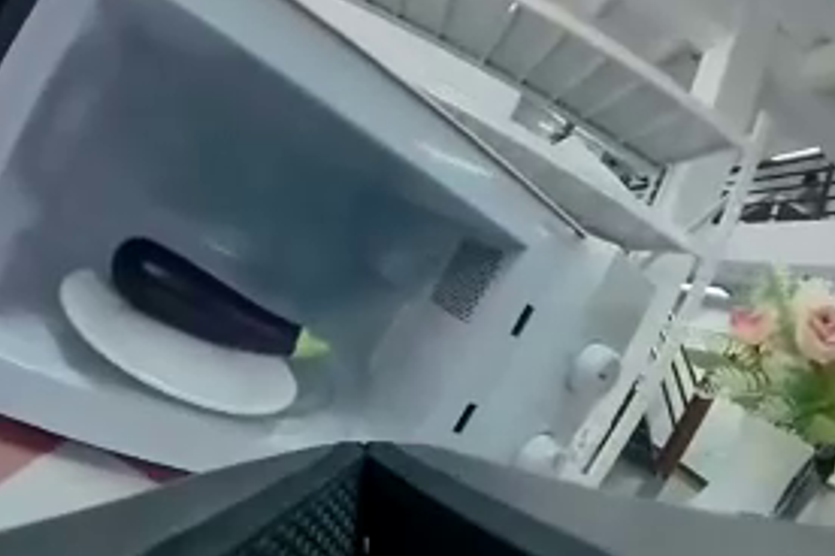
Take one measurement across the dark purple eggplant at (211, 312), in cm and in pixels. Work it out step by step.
Physical size ≈ 13.1 cm
Opposite edges: (112, 257), (289, 355)
Apparent size = √((289 - 112)² + (355 - 257)²) = 202 px
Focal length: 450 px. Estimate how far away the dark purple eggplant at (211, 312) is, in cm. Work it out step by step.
Depth = focal length · physical size / apparent size = 450 · 13.1 / 202 = 29.2 cm
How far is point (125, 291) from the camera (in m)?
0.260
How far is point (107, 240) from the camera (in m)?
0.257
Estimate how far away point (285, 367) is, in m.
0.296
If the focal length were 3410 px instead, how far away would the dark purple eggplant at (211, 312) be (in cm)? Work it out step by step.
Depth = focal length · physical size / apparent size = 3410 · 13.1 / 202 = 221.1 cm
